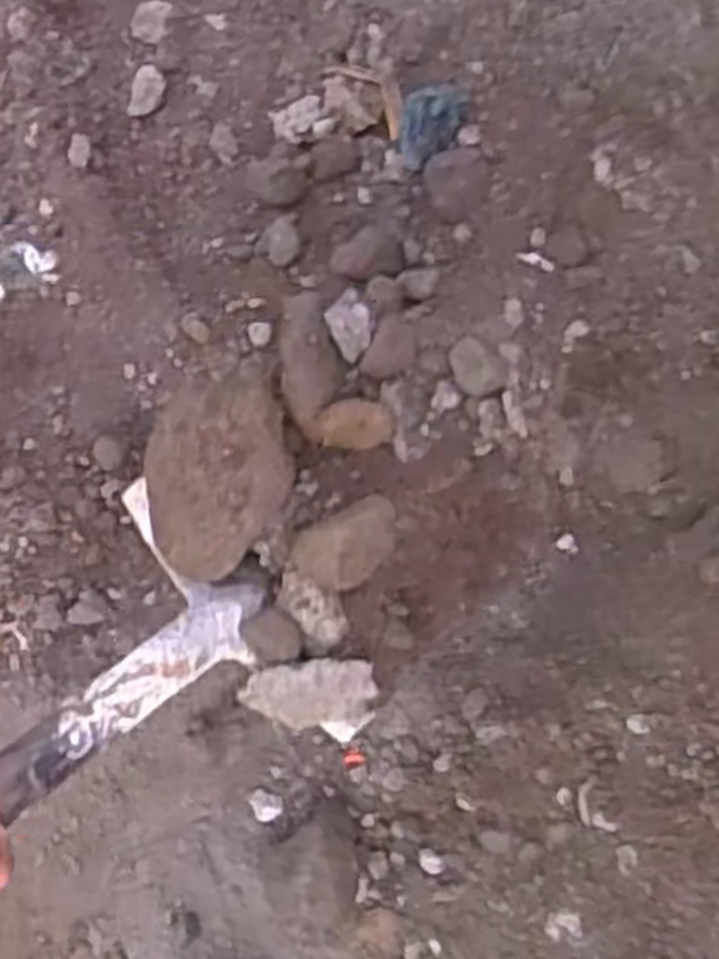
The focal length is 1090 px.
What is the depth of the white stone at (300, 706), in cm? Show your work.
Opposite edges: (249, 676), (374, 709)
Real span ≈ 8.2 cm
Apparent span = sqrt((374 - 249)^2 + (709 - 676)^2) = 129 px
Distance from the camera = focal length * real span / apparent span = 1090 * 8.2 / 129 = 69.3 cm
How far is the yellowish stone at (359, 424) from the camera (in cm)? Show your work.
Opposite edges: (314, 428), (395, 428)
Real span ≈ 5.2 cm
Apparent span = 395 - 314 = 81 px
Distance from the camera = focal length * real span / apparent span = 1090 * 5.2 / 81 = 70.0 cm
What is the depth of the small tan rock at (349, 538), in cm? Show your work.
Opposite edges: (291, 566), (396, 511)
Real span ≈ 7.4 cm
Apparent span = sqrt((396 - 291)^2 + (566 - 511)^2) = 119 px
Distance from the camera = focal length * real span / apparent span = 1090 * 7.4 / 119 = 67.8 cm
